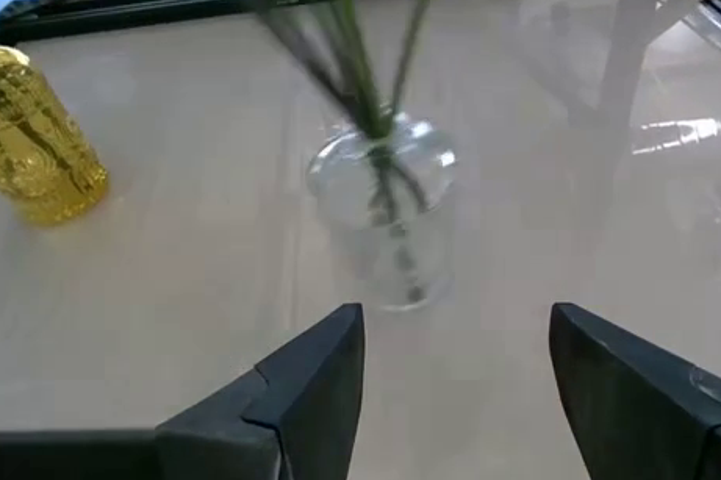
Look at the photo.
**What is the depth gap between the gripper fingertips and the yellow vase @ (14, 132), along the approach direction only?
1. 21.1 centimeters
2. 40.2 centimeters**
1. 21.1 centimeters

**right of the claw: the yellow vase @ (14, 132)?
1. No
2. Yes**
1. No

